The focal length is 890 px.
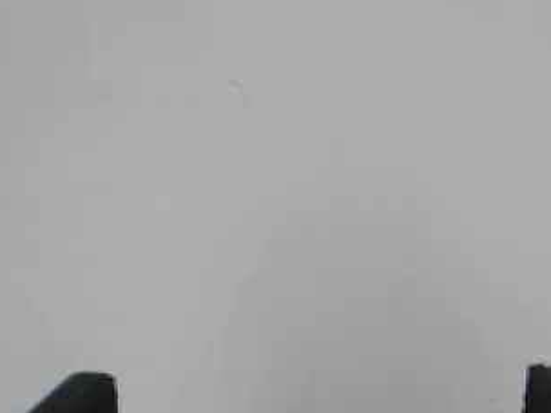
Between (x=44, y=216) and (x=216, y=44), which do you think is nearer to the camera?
(x=44, y=216)

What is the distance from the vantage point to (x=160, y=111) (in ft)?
1.567

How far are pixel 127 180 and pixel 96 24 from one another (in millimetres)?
118

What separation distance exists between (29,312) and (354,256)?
14.9 cm

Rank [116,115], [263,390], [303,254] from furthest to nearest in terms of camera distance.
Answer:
[116,115] → [303,254] → [263,390]

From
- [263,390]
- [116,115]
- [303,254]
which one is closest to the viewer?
[263,390]

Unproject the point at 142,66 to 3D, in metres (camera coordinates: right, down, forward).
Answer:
(-0.073, -0.077, 0.499)

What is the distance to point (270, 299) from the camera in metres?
0.405

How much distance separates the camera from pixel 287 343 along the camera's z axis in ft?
1.282

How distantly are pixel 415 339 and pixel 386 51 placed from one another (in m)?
0.188

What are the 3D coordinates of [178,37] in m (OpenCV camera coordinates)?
(-0.054, -0.095, 0.513)

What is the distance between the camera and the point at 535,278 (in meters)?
0.413

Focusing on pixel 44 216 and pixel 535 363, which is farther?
pixel 44 216

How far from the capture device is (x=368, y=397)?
0.375 metres

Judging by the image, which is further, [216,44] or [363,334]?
[216,44]

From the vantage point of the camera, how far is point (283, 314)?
1.313 ft

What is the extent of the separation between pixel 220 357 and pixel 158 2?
0.784 ft

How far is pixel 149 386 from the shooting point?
378mm

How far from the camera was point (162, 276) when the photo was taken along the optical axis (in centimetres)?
41.3

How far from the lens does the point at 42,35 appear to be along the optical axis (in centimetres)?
51.3

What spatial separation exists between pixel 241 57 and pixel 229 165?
80 mm

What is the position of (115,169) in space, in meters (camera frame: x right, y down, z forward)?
(-0.080, -0.018, 0.453)
